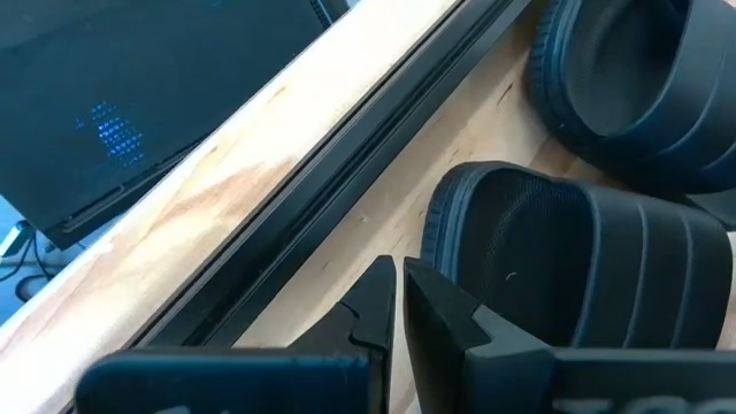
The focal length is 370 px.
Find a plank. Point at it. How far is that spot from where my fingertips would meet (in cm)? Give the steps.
Where the fingertips would meet: pixel (405, 275), depth ≈ 11.0 cm
Plank: pixel (83, 317), depth ≈ 11.3 cm
Forward = object depth - fingertip depth = 11.3 - 11.0 = 0.3 cm
Right of the fingertips ≈ -9.8 cm
Down from the fingertips ≈ 1.4 cm
Straight-line distance = √(forward² + right² + down²) = √(0.3² + (-9.8)² + 1.4²) = 9.9 cm
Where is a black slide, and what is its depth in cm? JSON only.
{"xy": [633, 74], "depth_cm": 19.2}
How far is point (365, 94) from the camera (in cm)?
15.0
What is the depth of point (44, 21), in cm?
37.8
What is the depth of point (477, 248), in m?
0.152
